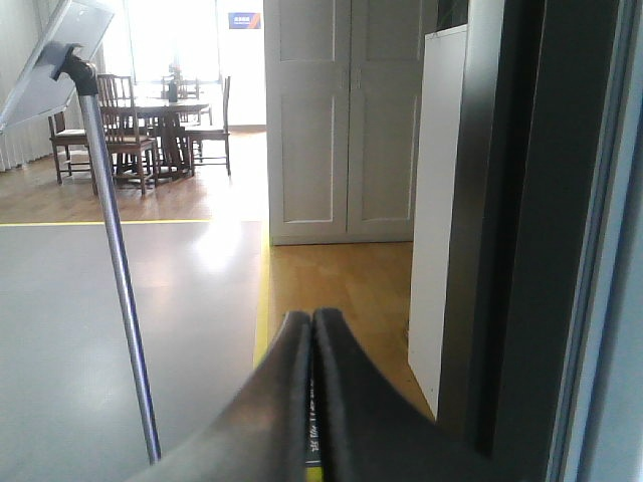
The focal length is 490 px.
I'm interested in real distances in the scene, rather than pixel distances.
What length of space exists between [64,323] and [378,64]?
2079mm

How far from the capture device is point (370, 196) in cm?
306.9

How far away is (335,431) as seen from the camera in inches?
2.76

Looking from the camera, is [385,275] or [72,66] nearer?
[72,66]

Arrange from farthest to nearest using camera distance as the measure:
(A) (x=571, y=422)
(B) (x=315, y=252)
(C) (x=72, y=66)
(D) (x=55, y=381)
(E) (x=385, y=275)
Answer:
1. (B) (x=315, y=252)
2. (E) (x=385, y=275)
3. (D) (x=55, y=381)
4. (C) (x=72, y=66)
5. (A) (x=571, y=422)

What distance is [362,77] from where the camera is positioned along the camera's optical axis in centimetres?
284.6

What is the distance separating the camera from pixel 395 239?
3.152 metres

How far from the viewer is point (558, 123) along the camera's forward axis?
0.265 meters

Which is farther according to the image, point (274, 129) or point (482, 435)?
point (274, 129)

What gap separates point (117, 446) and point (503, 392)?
1.431m

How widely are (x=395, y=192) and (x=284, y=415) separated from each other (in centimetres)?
305.8

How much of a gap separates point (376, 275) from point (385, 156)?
0.784m

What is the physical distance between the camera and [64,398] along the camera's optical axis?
1680 millimetres

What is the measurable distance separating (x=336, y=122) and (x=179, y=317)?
1430mm

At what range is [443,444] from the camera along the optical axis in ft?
0.213

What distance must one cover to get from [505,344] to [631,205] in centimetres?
11.2

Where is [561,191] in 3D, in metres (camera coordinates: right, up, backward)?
(0.137, 0.015, -0.270)

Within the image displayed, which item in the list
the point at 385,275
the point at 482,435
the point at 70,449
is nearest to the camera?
the point at 482,435

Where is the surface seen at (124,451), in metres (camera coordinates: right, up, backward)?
(-0.524, -0.668, -1.435)

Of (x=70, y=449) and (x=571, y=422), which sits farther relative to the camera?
(x=70, y=449)

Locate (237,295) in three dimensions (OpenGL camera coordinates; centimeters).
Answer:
(-34.2, -37.9, -243.3)

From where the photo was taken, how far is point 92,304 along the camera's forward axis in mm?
2363

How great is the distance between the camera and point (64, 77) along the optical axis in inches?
30.14
